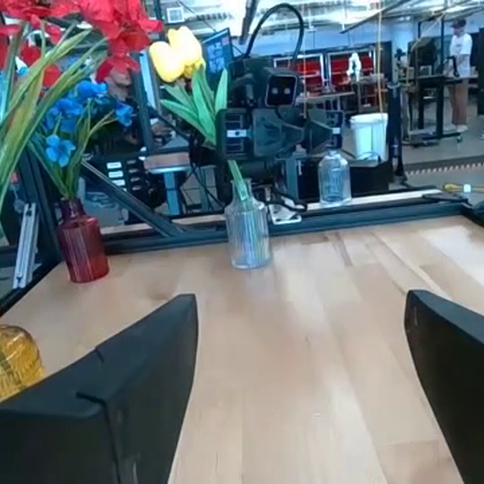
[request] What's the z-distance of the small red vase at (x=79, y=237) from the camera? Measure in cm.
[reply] Maybe 65.8 cm.
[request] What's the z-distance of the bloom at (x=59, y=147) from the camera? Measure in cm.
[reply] Maybe 67.3 cm.
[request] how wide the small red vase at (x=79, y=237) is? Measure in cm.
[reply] 6.1 cm or so.
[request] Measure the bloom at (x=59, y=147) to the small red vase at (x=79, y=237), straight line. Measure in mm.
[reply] Roughly 145 mm in a straight line.
